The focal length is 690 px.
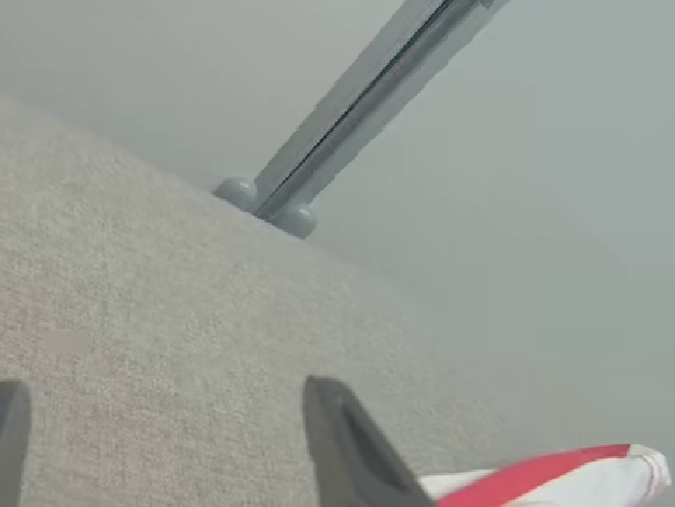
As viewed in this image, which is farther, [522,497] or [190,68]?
[190,68]

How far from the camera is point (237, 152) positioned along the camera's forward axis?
2.047ft

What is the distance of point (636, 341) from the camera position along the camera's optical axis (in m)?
0.96

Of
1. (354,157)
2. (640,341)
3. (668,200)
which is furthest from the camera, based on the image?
(640,341)

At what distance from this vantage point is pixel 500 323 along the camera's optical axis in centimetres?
88.2

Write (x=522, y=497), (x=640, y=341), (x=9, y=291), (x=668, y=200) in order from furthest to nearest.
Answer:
(x=640, y=341), (x=668, y=200), (x=522, y=497), (x=9, y=291)

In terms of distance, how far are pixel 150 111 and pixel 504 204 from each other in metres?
0.37

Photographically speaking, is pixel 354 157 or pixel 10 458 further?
pixel 354 157

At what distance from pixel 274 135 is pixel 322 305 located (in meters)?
0.33

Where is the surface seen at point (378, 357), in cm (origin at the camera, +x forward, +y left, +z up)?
(32.4, -1.8, -4.8)

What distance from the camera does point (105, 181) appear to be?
27.6 cm

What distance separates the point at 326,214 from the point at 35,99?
0.30 m

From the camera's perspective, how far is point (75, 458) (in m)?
0.17

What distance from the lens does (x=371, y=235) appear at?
74.5 cm

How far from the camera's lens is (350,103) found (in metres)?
0.63

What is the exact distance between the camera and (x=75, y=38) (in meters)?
0.51

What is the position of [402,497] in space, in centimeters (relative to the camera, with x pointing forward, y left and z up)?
(8.0, -0.8, -2.8)

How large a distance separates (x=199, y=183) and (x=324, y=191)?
12.4 cm

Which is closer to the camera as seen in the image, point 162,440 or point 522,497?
point 162,440

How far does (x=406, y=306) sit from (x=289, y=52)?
0.882 feet

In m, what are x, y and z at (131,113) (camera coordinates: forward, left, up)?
(0.566, 0.169, 0.117)

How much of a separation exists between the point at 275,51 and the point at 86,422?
443mm

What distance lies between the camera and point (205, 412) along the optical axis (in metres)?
0.21
